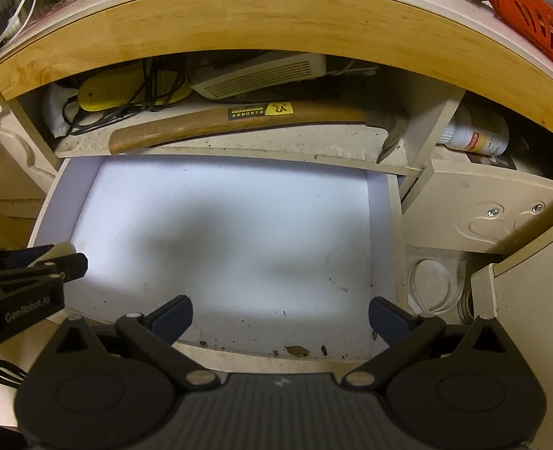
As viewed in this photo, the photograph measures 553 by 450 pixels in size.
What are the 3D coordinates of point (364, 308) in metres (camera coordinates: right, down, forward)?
(0.098, 0.092, 0.283)

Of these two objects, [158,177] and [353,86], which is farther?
[158,177]

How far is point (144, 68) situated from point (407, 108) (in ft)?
0.99

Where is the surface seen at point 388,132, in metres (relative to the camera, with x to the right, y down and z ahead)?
(0.128, -0.107, 0.282)

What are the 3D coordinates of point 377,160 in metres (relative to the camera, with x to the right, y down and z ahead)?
(0.104, -0.067, 0.263)

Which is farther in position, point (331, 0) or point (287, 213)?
point (287, 213)

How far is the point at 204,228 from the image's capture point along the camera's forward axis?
0.33 metres

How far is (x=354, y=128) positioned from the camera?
28.3cm

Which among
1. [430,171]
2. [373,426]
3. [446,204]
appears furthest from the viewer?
[446,204]

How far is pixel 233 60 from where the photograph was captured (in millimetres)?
255

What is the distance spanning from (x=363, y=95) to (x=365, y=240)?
0.570 ft

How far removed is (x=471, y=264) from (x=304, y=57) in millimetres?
438

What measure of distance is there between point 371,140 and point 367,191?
90 millimetres

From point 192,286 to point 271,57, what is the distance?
25.9 centimetres

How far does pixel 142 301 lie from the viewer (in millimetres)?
283

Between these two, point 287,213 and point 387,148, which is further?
point 287,213

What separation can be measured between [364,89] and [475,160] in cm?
16.9

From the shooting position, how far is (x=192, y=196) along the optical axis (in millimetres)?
346

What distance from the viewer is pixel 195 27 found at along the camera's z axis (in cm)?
13.7

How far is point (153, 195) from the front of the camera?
0.35 metres

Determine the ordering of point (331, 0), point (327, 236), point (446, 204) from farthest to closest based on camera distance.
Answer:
point (327, 236) → point (446, 204) → point (331, 0)

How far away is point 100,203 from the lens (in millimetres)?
342

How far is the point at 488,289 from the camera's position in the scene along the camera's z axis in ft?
0.96
